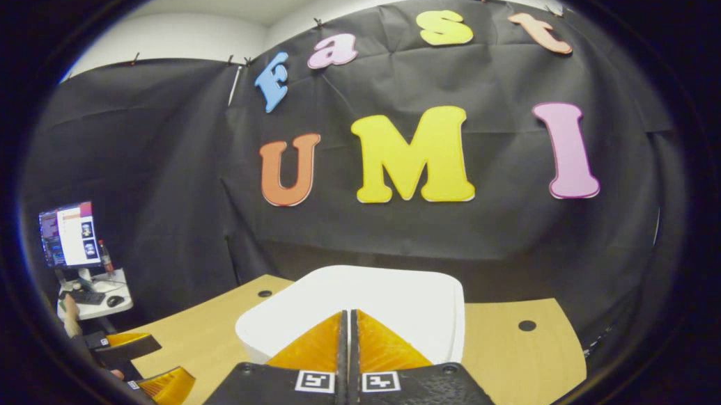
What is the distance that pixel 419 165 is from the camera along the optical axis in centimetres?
60.1

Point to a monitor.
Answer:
(68,234)

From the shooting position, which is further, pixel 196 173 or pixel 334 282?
pixel 196 173

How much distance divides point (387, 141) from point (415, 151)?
0.302 feet

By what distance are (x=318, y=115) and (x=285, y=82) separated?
31.8cm

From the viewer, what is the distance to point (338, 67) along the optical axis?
0.703m

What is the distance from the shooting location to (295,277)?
84.1 cm

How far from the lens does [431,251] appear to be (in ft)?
1.959

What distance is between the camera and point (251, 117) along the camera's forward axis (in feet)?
3.049

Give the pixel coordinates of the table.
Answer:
(517, 367)

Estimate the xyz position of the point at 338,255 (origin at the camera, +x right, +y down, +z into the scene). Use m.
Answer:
(-0.073, 0.205, 0.736)

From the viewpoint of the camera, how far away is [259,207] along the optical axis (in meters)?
0.904

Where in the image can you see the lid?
[392, 298]

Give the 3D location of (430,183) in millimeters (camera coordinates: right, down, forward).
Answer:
(192, -61, 589)

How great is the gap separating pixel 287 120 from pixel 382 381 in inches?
37.02

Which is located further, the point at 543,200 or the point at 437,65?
the point at 437,65

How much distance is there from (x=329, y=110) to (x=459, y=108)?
17.13 inches

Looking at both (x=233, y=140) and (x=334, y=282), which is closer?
(x=334, y=282)

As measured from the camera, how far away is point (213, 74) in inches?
35.41

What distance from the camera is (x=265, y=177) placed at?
87.7cm
